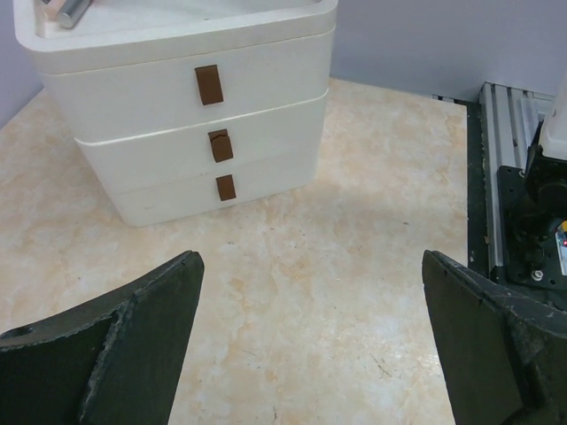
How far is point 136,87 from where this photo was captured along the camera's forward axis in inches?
13.63

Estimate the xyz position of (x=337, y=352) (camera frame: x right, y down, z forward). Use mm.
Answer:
(60, 154, 417)

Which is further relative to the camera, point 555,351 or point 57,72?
point 57,72

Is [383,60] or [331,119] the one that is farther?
[383,60]

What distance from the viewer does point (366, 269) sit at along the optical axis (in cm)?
47.5

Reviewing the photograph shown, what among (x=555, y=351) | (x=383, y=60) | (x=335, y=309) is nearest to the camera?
(x=555, y=351)

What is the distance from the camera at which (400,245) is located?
495mm

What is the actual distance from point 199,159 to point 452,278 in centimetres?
36.2

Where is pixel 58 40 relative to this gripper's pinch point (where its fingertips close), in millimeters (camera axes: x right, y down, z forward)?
(-187, -154, 161)

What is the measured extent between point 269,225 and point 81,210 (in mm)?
248

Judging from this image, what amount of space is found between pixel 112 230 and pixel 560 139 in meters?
0.53

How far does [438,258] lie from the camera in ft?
0.43

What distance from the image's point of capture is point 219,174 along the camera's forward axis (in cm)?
46.6

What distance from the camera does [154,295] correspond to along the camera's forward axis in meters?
0.11

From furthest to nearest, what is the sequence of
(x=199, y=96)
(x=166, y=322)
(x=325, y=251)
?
(x=325, y=251) > (x=199, y=96) > (x=166, y=322)

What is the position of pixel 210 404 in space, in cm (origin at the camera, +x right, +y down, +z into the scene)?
(-7.3, 19.3, 38.9)

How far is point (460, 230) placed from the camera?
508mm

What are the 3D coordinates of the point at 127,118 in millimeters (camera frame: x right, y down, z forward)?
(-146, -89, 369)

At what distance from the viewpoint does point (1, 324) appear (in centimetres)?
43.5

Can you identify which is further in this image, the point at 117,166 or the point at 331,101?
the point at 331,101

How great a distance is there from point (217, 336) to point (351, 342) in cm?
14.9

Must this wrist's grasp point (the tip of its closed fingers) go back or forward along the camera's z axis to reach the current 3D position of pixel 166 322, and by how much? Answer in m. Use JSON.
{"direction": "back", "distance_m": 0.031}

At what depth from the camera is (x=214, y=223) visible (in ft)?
1.68

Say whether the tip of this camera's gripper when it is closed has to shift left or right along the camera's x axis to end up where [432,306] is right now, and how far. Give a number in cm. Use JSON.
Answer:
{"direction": "right", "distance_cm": 4.3}

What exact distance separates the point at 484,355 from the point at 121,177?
40.9 centimetres

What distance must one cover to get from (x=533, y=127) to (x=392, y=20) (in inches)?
12.09

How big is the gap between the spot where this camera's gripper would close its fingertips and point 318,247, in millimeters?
347
